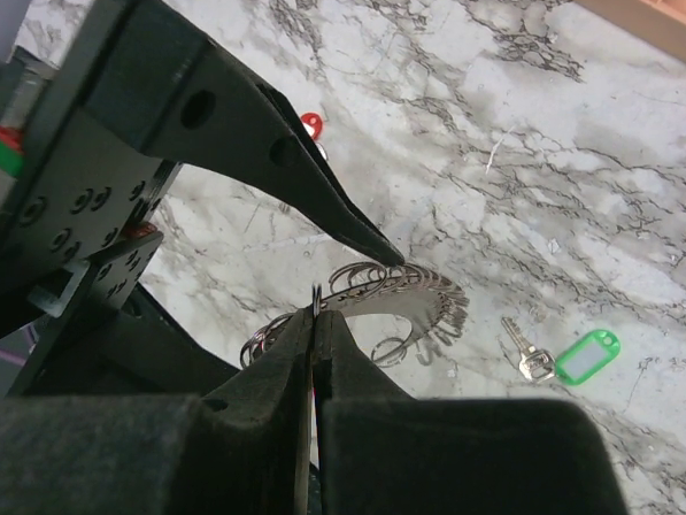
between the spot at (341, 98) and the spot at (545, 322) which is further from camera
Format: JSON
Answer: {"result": "spot at (341, 98)"}
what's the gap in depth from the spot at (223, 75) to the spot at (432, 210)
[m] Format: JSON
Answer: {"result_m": 0.278}
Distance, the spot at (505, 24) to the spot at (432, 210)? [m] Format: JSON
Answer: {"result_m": 0.145}
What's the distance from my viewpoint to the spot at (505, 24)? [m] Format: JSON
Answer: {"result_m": 0.331}
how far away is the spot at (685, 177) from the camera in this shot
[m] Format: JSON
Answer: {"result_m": 0.295}
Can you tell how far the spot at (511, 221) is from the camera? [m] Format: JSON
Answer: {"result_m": 0.335}
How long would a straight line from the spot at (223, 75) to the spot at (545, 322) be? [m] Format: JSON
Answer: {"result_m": 0.313}
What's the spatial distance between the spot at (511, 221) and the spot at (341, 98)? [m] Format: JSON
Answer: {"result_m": 0.171}
